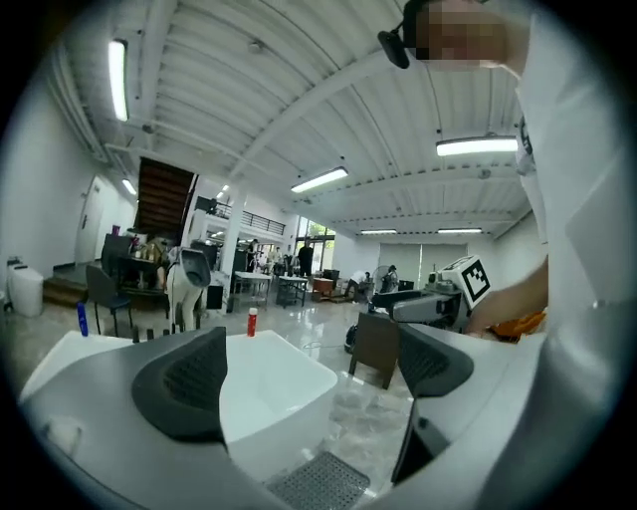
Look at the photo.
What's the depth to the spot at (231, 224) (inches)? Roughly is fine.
114 inches
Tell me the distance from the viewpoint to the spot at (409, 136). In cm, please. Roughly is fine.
144 centimetres
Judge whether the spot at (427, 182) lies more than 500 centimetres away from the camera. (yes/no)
No
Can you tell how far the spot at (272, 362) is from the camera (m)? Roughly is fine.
0.75 metres
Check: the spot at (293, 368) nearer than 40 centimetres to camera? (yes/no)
No
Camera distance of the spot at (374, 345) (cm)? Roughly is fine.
131 centimetres
